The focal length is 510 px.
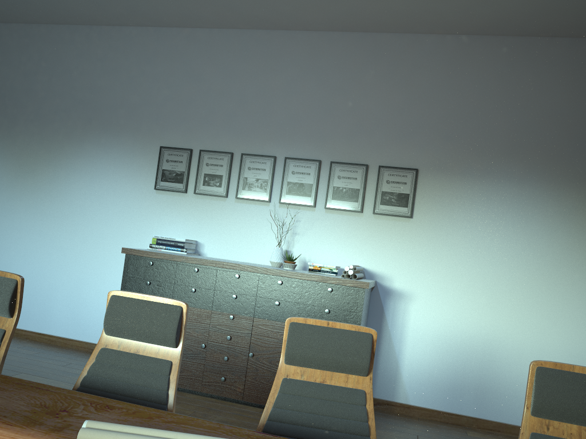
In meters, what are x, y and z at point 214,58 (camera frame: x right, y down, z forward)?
(-0.85, -2.01, 5.52)

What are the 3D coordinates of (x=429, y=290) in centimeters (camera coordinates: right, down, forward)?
(131, 45, 488)

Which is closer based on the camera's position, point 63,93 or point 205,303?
point 205,303

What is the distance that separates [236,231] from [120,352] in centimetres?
318

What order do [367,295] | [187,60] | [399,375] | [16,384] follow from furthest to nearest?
[187,60] → [399,375] → [367,295] → [16,384]

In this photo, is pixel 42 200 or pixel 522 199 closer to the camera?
pixel 522 199

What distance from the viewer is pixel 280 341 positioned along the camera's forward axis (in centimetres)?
444

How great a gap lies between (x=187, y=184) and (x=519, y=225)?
11.1 feet

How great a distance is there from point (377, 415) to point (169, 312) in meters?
3.11

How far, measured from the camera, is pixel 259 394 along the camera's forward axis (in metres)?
4.45

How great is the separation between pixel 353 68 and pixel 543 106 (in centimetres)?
184

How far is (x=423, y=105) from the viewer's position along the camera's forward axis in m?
4.97

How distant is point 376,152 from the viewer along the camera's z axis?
506 centimetres

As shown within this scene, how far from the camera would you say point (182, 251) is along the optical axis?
514 cm

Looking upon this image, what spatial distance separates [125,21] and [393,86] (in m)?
3.07

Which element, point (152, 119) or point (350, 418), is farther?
point (152, 119)

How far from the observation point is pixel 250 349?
449 cm

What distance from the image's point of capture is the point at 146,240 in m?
5.59

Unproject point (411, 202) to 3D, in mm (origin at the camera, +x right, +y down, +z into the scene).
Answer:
(1150, -398, 4934)

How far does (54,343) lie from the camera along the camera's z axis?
576 cm

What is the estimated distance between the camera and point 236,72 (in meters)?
5.45

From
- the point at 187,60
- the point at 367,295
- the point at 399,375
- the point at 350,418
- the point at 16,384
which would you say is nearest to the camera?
the point at 16,384

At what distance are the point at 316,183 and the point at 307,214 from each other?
322 mm
